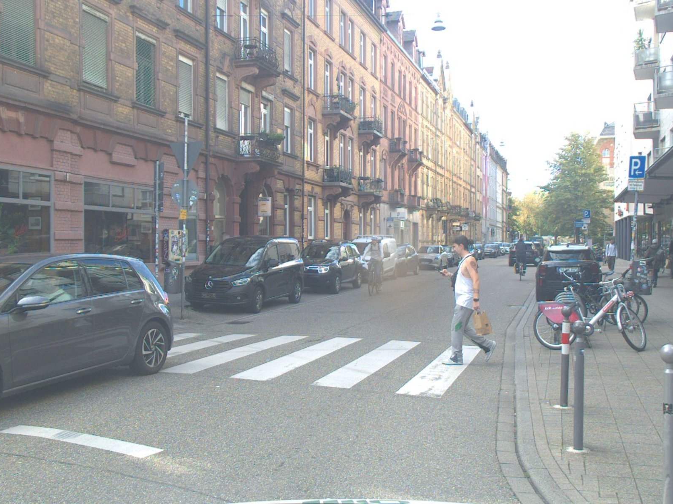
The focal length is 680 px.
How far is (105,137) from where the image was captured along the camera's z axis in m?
18.4

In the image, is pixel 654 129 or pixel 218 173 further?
pixel 654 129

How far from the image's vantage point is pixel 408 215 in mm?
54555

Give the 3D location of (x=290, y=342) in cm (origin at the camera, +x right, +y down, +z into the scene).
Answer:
(-74, 138, 1078)

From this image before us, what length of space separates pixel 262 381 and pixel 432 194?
5915 centimetres

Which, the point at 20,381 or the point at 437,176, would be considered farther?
the point at 437,176

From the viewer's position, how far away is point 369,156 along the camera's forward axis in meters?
44.0

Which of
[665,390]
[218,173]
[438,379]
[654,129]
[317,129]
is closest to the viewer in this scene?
[665,390]

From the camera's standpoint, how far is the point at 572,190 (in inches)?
2741

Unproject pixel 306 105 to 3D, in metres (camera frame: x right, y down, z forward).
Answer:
(-1.46, -6.87, 33.22)

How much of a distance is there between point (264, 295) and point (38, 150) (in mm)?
6341

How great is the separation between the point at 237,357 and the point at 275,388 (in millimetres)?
2079

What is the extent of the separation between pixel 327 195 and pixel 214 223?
475 inches

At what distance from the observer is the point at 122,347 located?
7.45 meters

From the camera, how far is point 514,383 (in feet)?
26.2

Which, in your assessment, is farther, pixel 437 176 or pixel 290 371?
pixel 437 176

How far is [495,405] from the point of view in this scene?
22.7 feet

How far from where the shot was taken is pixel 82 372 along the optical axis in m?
6.88

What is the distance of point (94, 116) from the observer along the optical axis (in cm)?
1789

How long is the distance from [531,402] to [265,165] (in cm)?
2115

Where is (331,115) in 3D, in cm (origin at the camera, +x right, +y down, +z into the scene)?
(-24, -678, 3521)

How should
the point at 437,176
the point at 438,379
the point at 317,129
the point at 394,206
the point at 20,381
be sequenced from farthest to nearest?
the point at 437,176
the point at 394,206
the point at 317,129
the point at 438,379
the point at 20,381

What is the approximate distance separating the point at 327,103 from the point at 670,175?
18.6m
